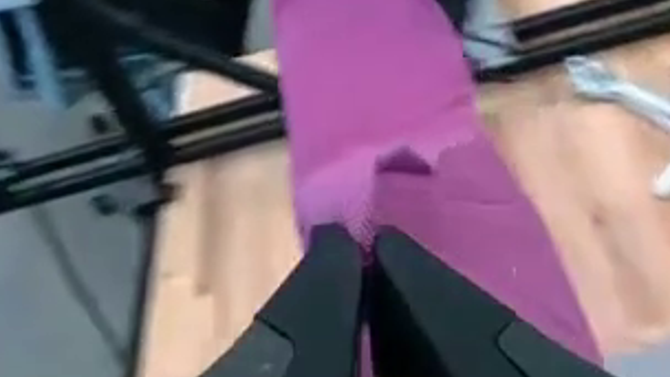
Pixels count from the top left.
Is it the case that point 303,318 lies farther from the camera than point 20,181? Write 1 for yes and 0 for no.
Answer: 0
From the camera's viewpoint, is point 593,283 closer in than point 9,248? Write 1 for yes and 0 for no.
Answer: 1
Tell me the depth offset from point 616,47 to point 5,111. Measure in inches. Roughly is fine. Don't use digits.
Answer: Seventy inches.
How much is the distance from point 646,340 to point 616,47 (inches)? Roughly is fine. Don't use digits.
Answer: Fourteen inches.
